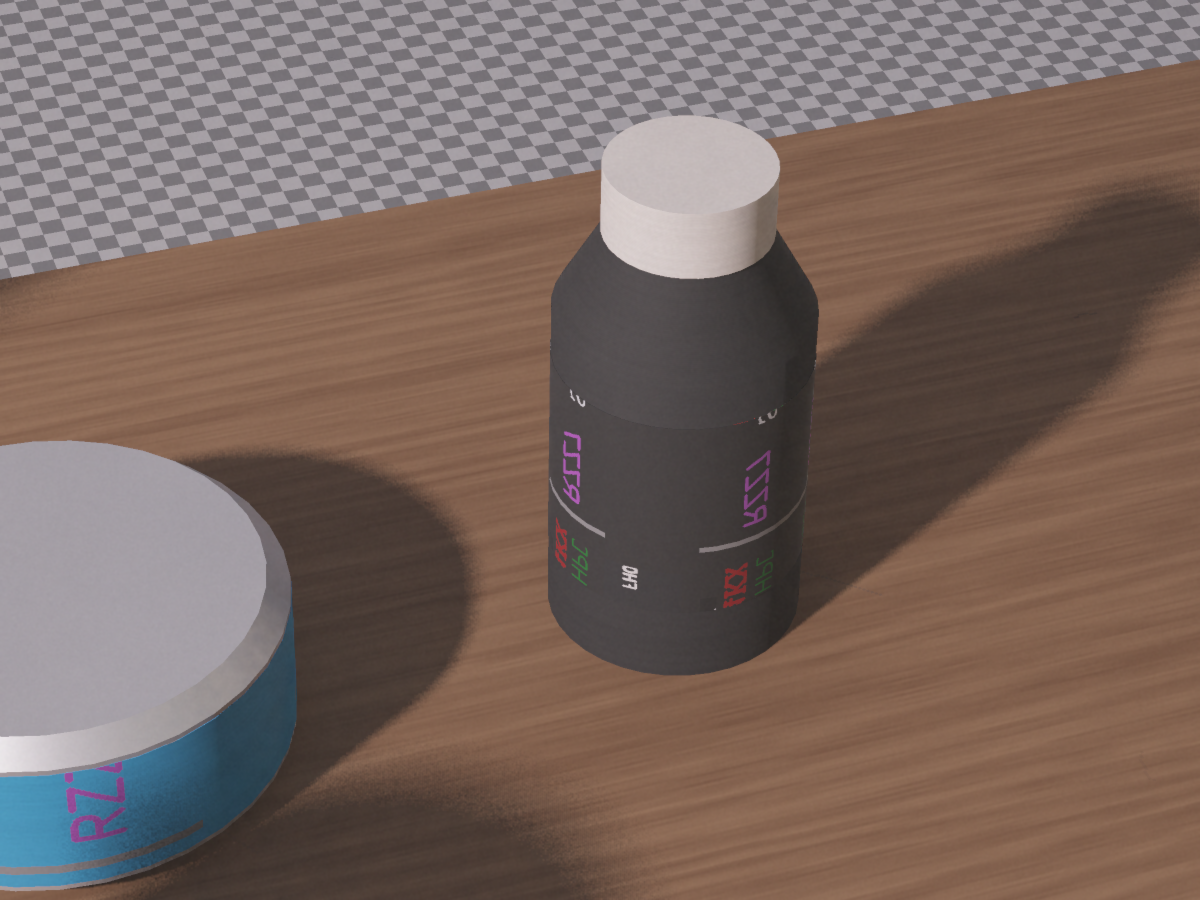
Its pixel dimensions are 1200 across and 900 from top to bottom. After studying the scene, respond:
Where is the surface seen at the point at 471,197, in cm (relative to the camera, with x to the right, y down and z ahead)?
(-2.8, -5.4, 73.3)

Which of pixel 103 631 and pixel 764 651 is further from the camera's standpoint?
pixel 764 651

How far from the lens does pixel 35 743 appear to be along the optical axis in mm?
548

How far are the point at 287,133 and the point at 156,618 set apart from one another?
1.727m

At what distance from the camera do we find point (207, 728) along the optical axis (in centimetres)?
55.9

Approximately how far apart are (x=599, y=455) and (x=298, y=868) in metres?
0.087

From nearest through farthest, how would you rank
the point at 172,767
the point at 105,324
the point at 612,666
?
the point at 172,767 → the point at 612,666 → the point at 105,324

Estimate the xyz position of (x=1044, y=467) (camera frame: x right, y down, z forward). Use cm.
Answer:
(8.6, 0.3, 66.3)

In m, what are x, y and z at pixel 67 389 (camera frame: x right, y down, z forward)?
(-0.106, -0.012, 0.677)

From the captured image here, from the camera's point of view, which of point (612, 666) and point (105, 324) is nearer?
point (612, 666)

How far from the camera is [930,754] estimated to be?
1.966 ft

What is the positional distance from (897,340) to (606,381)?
0.131 m

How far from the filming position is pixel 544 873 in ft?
1.885

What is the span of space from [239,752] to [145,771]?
0.020 meters

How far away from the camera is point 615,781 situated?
1.944ft

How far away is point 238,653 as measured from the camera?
1.854 ft

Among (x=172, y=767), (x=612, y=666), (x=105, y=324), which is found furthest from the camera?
(x=105, y=324)

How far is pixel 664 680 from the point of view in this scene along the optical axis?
0.613 meters

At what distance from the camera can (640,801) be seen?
589mm

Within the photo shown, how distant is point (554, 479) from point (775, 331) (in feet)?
0.177

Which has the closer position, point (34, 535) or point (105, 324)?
point (34, 535)

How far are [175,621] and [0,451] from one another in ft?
0.188

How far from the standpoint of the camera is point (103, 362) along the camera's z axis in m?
0.684
